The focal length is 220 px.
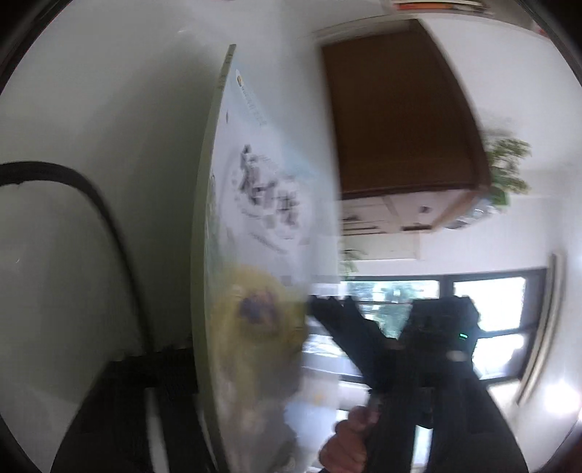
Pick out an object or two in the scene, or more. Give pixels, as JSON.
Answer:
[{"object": "book", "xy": [254, 204]}]

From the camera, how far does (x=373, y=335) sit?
0.494 ft

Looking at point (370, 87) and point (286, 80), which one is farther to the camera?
point (370, 87)

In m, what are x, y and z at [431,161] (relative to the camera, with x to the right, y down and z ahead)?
(0.216, -0.123, 0.271)

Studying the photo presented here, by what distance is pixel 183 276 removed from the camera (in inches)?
3.86

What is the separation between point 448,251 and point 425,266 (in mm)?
205

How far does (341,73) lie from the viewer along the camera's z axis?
34.8cm

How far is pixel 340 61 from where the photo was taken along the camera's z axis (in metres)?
0.347

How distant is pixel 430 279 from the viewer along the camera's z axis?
4.422ft

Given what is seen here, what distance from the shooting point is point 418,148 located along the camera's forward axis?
281 mm

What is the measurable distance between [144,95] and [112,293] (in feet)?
0.298

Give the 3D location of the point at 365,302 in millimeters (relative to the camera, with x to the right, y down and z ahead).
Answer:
(614, 478, 1659)

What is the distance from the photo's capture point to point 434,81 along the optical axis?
24.7 centimetres

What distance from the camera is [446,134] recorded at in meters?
0.251

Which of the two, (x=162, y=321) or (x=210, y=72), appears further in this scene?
(x=210, y=72)

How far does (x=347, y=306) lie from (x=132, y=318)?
147 mm

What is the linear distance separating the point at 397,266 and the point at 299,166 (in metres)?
1.522
